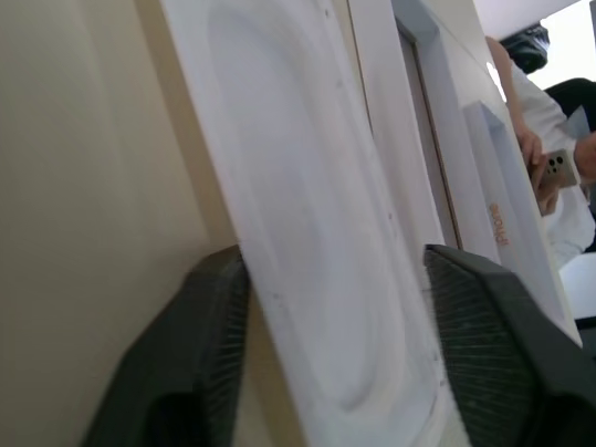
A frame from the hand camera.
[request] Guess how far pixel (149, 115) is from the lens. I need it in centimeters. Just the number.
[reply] 9.4
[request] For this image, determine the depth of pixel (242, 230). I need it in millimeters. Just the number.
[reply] 98
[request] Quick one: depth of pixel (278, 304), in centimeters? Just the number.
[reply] 9.8
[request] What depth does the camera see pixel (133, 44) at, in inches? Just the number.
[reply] 3.7
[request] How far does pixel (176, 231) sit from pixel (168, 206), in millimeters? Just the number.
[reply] 6
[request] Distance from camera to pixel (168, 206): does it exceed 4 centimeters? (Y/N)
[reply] Y.
